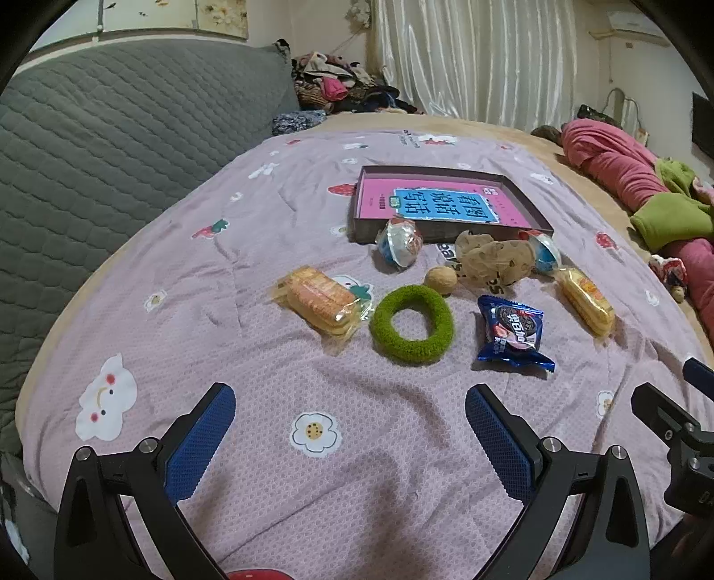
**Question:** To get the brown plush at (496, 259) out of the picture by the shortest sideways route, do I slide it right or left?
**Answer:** right

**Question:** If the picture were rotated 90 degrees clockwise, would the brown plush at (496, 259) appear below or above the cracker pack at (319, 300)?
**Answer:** below

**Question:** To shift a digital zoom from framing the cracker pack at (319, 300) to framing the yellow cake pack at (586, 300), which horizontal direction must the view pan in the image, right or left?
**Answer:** right

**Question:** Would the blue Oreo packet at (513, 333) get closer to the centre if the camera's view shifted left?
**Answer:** no

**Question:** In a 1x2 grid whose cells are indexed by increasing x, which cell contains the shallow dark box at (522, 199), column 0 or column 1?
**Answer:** column 1

